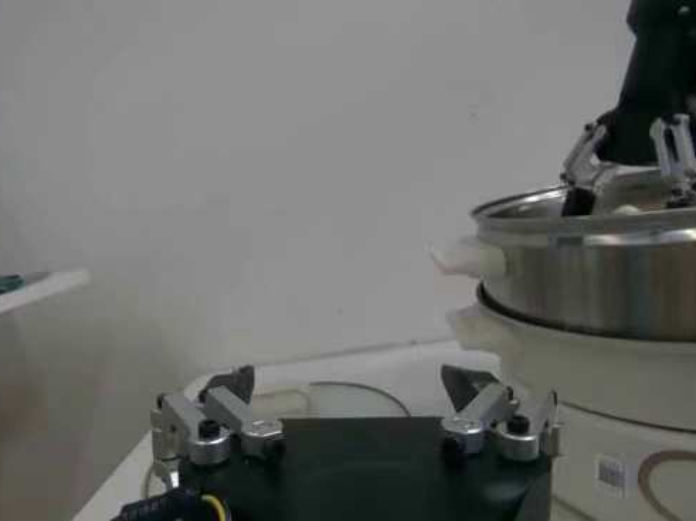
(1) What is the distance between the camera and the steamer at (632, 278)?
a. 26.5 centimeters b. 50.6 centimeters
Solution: a
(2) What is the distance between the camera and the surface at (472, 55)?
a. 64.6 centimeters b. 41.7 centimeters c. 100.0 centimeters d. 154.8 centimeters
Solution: a
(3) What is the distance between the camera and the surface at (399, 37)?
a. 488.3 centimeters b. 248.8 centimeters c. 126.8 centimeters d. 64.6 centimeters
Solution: d
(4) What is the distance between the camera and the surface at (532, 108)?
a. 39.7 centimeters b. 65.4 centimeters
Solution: b
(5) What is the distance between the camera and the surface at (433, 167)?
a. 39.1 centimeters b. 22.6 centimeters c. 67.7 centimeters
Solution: c
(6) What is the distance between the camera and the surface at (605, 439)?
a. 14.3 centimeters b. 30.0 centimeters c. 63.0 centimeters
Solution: b
